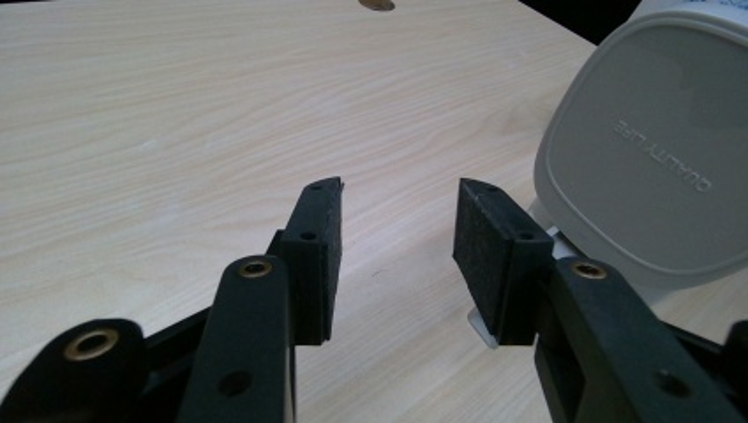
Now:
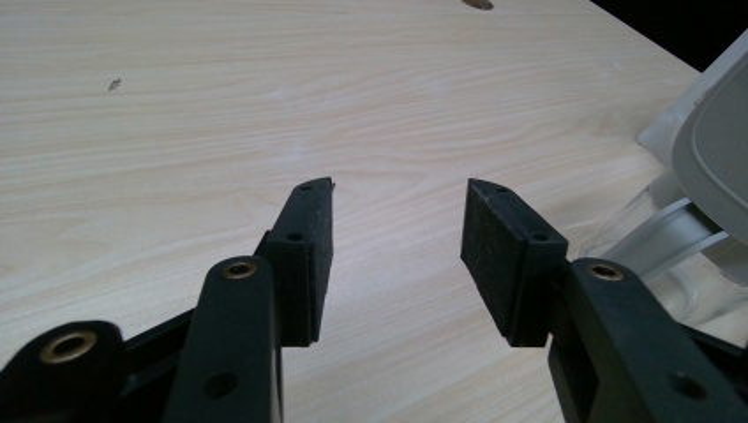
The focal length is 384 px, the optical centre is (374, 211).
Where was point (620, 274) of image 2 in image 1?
on the gripper
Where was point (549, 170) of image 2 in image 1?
[454, 181]
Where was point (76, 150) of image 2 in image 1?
out of view
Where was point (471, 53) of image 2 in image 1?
[371, 62]
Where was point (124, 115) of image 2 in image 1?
out of view
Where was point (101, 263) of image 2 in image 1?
out of view
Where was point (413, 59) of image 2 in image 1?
[307, 78]
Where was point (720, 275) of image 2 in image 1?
hidden
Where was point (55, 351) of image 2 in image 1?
on the gripper
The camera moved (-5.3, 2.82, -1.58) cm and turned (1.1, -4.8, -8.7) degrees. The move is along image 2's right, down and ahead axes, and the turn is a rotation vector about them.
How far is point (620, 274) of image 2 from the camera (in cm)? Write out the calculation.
In image 1: it moves with the camera, so can't triangulate
Estimated depth: about 7.3 cm
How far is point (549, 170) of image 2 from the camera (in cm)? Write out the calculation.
In image 1: (454, 181)
Lens distortion: small
With the camera's turn undone = (454, 181) rotated by (-1.1, 4.8, 8.7) degrees = (491, 203)
Parallax in x = 491 - 549 = -58 px
Pixels from centre = 491 - 374 = 117 px
Depth = (focal length * move right - pixels from centre * move ahead) / parallax = (384 * (-5.3) - 117 * (-1.58)) / (-58) = (-2035.2 - (-184.86)) / (-58) = -1850.34 / (-58) = 31.9 cm
